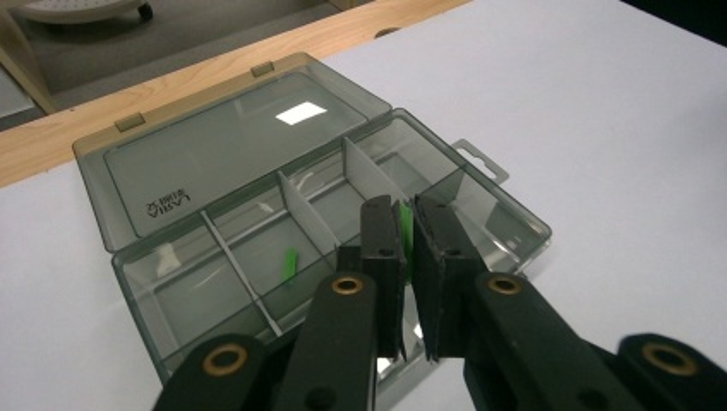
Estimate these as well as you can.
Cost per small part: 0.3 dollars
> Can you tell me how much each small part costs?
0.3 dollars
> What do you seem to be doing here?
I seem to be sorting small green pieces into or out of a box with compartments.
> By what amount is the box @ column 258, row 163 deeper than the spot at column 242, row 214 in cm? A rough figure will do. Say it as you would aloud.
four centimetres
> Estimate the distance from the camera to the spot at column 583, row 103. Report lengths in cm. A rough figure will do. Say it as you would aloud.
thirty-three centimetres
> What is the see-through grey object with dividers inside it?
A plastic compartment box
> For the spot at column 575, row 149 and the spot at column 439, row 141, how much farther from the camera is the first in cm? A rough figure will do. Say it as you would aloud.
six centimetres
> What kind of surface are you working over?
A white surface with a light wooden edge along one side.
